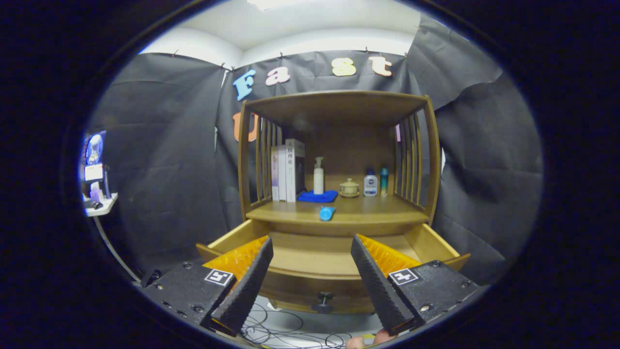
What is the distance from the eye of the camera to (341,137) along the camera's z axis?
697 millimetres

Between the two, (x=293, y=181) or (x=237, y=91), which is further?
(x=237, y=91)

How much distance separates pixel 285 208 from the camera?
490 mm

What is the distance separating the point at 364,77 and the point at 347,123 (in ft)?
2.492

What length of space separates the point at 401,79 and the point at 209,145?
1678 millimetres

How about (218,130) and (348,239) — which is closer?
(348,239)

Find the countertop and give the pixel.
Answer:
(378, 209)

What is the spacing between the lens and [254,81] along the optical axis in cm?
112.1

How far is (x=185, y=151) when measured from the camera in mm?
813

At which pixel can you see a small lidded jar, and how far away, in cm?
(349, 187), 62.7 cm

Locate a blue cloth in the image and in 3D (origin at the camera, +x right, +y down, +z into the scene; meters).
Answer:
(312, 197), at (-0.008, 0.092, 0.589)

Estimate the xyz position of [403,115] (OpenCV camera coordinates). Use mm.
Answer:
(334, -264, 472)

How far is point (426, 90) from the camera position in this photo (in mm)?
743

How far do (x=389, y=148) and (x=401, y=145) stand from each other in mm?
89

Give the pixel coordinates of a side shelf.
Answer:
(99, 203)

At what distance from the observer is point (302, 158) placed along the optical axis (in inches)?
26.92

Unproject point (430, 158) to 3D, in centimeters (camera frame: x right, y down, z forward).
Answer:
(31.9, -5.7, 33.6)

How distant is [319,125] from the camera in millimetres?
712

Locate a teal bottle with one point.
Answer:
(384,181)

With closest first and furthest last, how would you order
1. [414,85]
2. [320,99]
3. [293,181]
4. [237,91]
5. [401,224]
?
[401,224], [320,99], [293,181], [414,85], [237,91]

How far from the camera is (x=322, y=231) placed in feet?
1.628

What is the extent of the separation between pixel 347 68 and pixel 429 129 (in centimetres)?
111.7

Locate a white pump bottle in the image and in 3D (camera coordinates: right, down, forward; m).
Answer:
(318,176), at (0.017, -0.001, 0.662)
